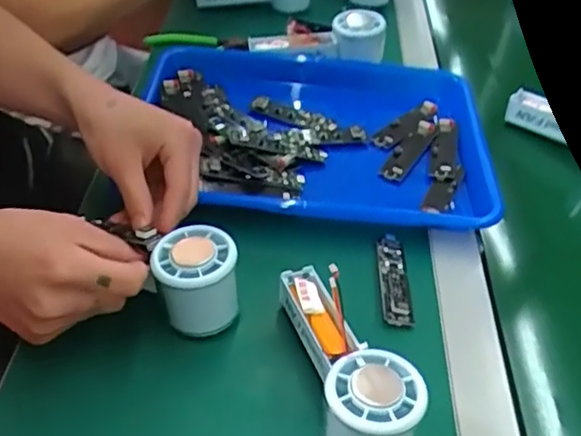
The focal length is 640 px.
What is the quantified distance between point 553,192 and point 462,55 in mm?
1332

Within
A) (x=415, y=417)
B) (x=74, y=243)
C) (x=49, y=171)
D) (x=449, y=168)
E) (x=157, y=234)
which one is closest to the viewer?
(x=415, y=417)

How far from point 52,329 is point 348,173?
0.30 meters

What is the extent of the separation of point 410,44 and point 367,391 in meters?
0.97

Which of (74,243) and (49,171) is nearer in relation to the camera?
(74,243)

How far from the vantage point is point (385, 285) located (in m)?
0.50

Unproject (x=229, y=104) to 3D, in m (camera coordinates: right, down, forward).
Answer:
(-0.062, -0.117, 0.655)

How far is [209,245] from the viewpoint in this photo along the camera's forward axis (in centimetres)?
44.5

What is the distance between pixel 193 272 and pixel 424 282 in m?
0.19

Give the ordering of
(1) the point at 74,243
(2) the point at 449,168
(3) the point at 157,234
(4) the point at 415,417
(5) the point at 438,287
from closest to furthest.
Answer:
1. (4) the point at 415,417
2. (1) the point at 74,243
3. (3) the point at 157,234
4. (5) the point at 438,287
5. (2) the point at 449,168

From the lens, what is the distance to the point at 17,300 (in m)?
0.38

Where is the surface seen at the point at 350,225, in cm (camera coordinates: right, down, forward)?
(5.0, 0.6, 53.9)

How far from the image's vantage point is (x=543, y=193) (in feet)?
2.32

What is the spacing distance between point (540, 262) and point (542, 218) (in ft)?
0.16

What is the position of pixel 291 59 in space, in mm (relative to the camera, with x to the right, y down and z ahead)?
(1, -178, 720)

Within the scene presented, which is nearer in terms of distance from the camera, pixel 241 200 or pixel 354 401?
pixel 354 401

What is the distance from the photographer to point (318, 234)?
1.725ft

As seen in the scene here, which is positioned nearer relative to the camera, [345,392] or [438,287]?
[345,392]

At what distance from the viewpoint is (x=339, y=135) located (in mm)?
637

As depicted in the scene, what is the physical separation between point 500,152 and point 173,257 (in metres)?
0.45

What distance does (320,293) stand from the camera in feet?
1.50

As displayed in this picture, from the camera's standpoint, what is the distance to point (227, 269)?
0.42m

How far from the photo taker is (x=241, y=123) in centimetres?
62.0
